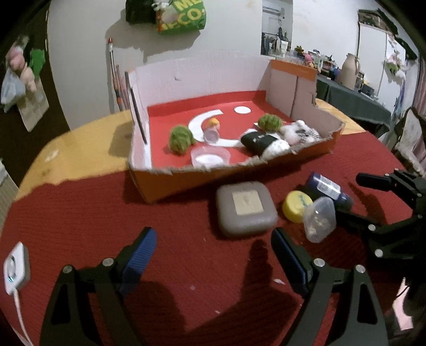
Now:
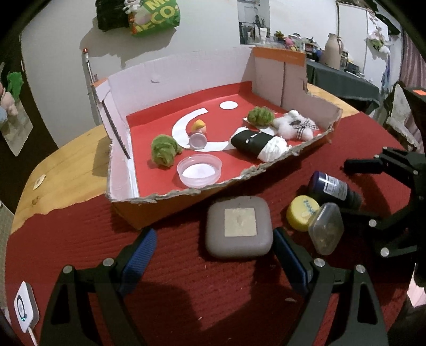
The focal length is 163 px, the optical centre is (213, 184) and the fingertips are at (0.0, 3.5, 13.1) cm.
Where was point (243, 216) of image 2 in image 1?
[249, 197]
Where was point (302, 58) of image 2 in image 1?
[313, 73]
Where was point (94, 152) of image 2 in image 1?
[112, 135]
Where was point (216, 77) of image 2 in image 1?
[233, 82]
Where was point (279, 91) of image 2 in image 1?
[290, 102]
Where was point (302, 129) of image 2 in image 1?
[305, 137]
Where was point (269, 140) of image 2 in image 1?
[274, 141]
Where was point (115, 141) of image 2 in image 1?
[137, 125]
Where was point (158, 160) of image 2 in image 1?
[174, 147]
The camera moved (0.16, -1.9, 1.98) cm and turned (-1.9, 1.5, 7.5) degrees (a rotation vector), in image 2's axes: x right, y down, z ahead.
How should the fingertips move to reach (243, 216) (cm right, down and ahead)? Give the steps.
Same point in image 1: (249, 197)
Lens distortion: small
With the camera's turn undone = (249, 197) rotated by (1.9, -1.5, -7.5) degrees = (246, 187)
Parallax in y = 187 - 216 = -29 px
Pixels from centre = 187 - 184 = 3 px
Depth = (focal length * move down - pixels from centre * move ahead) / parallax = (163 * (-1.9) - 3 * 1.98) / (-29) = (-309.7 - 5.94) / (-29) = -315.64 / (-29) = 10.9 cm
Right of the camera = (x - centre x) * depth / focal length = (243 - 213) * 10.9 / 163 = 2.0 cm
Down from the camera = (y - centre y) * depth / focal length = (216 - 184) * 10.9 / 163 = 2.1 cm
From the fingertips = (right, down, depth) - fingertips = (2.0, 2.1, 10.9) - (0.0, 3.5, 13.1) = (2.0, -1.4, -2.2) cm
Is that point where the fingertips would close? maybe
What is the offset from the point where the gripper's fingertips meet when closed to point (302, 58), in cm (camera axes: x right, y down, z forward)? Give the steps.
Same point in image 1: (313, 73)
Lens distortion: too large to triangulate
Depth by eye: about 16.2 cm
Right of the camera: about 13.2 cm
Down from the camera: about -18.8 cm
From the fingertips = (right, down, depth) - fingertips = (13.2, -18.8, 16.2) - (0.0, 3.5, 13.1) = (13.2, -22.3, 3.1) cm
Is that point where the fingertips would close? no
